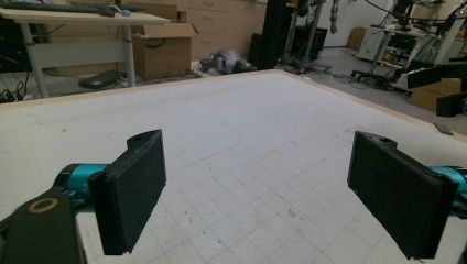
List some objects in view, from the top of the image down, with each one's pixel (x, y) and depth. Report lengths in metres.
black computer mouse: [109, 12]; 1.335 m
beige drawer cabinet: [230, 24]; 3.089 m
cardboard box: [357, 35]; 5.141 m
cardboard box: [165, 51]; 2.357 m
white desk: [40, 56]; 1.499 m
cardboard box: [425, 97]; 2.527 m
white desk: [258, 164]; 0.280 m

